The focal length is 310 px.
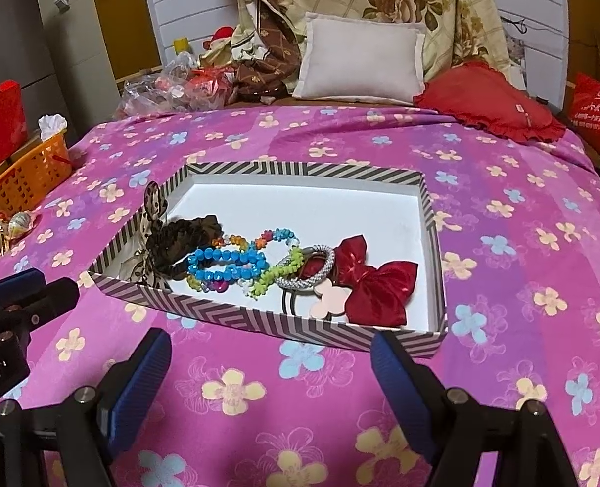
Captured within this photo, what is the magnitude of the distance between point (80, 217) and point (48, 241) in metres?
0.07

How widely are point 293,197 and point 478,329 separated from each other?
262mm

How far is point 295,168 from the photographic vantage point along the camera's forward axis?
38.1 centimetres

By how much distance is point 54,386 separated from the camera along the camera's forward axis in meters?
0.19

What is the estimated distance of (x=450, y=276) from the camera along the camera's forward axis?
26.6cm

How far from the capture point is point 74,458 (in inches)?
1.62

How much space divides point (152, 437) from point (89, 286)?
0.680ft

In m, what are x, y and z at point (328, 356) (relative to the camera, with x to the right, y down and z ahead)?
(0.023, 0.085, 0.217)

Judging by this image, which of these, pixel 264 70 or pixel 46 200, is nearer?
pixel 46 200

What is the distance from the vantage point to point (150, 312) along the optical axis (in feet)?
0.84

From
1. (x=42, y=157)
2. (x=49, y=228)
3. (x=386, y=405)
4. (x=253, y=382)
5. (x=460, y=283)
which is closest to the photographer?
(x=386, y=405)

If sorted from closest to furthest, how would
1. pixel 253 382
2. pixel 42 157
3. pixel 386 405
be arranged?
1. pixel 386 405
2. pixel 253 382
3. pixel 42 157

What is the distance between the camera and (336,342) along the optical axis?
0.700ft

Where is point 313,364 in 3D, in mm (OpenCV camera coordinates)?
(12, 89, 213)

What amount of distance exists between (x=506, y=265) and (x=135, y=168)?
62.7 centimetres

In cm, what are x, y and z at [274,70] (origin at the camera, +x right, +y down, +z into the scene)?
(-6.9, -54.8, 84.5)

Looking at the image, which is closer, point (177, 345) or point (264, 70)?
point (177, 345)

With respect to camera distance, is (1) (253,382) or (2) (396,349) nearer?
(2) (396,349)

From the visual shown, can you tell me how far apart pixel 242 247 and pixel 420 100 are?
70.6 cm

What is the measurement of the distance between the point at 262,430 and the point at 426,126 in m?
0.61

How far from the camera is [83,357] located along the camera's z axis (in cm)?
21.7

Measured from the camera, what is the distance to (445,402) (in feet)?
0.24

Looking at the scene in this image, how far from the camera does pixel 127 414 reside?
67 mm
